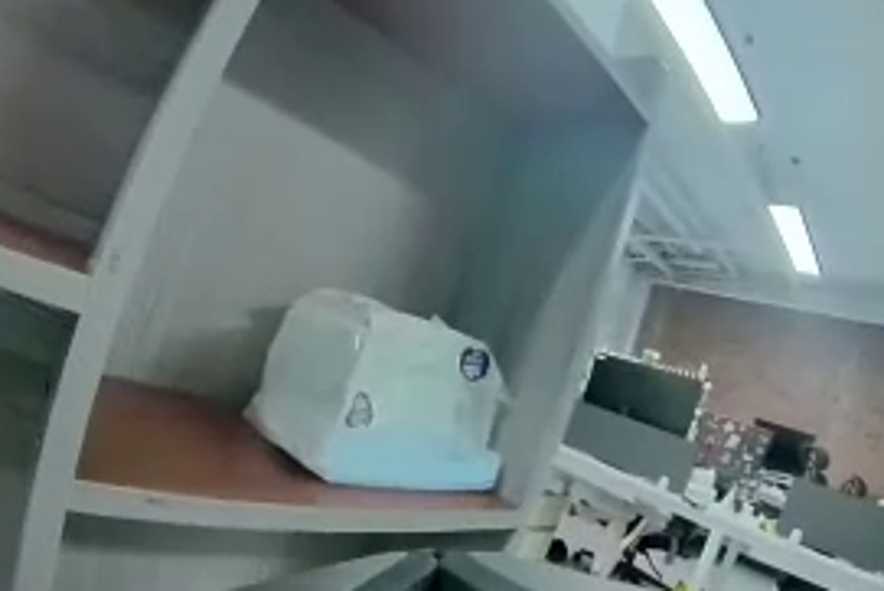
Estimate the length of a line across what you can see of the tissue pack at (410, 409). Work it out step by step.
True size ≈ 15.0 cm
Edge pixels: (264, 362), (494, 436)
Size in the image = √((494 − 264)² + (436 − 362)²) = 242 px
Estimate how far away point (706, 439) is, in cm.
212.2
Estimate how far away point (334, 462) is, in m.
0.22
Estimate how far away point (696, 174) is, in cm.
347.6
